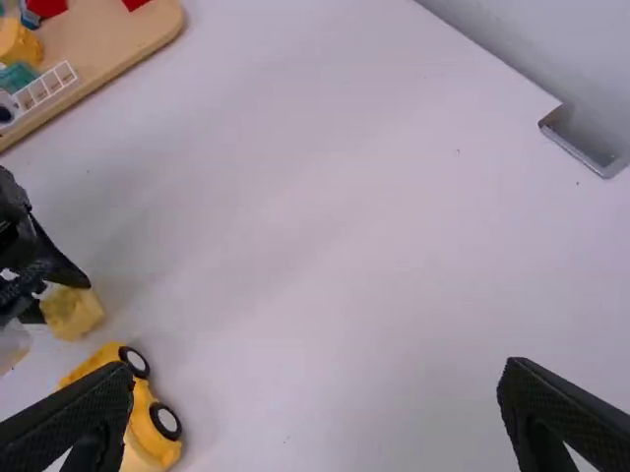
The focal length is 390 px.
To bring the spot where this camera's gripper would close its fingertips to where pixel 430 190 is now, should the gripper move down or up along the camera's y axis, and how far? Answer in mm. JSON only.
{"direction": "up", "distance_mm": 73}

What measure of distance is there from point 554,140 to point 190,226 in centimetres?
29.4

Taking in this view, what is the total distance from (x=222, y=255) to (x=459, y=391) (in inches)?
7.64

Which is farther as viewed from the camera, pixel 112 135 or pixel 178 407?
pixel 112 135

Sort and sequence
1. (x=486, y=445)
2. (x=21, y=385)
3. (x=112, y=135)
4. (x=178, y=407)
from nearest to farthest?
(x=486, y=445) < (x=178, y=407) < (x=21, y=385) < (x=112, y=135)

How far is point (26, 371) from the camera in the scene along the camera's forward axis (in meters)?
0.301

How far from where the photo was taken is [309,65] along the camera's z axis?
36.4 centimetres

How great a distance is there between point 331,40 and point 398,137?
13.3 centimetres

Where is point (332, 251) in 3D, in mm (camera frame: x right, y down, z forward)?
(12, 8, 289)

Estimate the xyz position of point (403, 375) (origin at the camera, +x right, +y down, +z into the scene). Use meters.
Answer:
(0.056, 0.087, 0.248)

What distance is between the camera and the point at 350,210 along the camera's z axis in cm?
29.9

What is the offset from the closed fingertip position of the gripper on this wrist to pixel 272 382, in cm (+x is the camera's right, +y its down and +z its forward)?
(-3.1, 6.1, 16.7)

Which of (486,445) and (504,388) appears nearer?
(504,388)

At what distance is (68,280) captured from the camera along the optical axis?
0.899ft

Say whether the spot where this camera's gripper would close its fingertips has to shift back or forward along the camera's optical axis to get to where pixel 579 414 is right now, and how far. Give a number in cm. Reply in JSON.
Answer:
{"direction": "back", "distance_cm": 2.8}

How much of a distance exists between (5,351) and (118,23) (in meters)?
0.399

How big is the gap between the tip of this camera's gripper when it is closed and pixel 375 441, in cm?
17.1

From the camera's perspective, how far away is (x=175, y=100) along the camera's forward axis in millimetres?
379

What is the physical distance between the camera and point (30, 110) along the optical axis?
38.7 cm

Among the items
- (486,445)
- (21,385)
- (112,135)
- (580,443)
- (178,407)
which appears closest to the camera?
(580,443)

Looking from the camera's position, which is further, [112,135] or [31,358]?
[112,135]

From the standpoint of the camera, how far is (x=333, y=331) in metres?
0.267

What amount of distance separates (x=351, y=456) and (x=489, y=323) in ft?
0.399

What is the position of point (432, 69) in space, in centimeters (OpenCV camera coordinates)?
(10.2, -15.0, 33.6)

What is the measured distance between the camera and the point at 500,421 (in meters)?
0.228

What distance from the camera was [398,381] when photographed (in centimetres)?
24.7

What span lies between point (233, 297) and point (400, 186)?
153 millimetres
